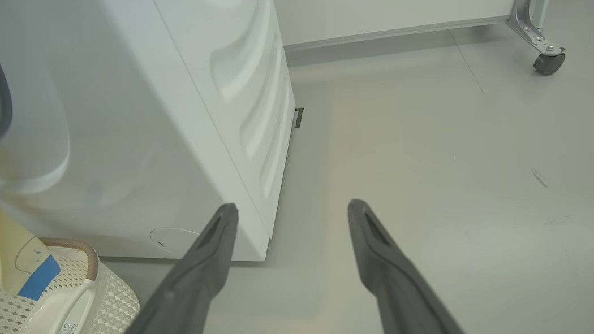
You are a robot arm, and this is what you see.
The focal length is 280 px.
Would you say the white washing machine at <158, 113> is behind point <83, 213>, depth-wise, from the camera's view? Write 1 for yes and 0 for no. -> 0
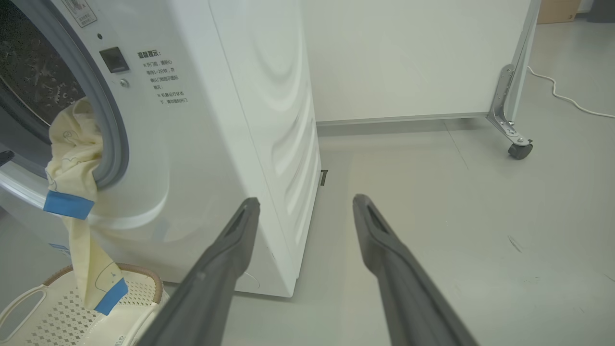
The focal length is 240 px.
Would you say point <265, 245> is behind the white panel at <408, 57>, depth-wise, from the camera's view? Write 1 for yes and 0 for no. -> 0
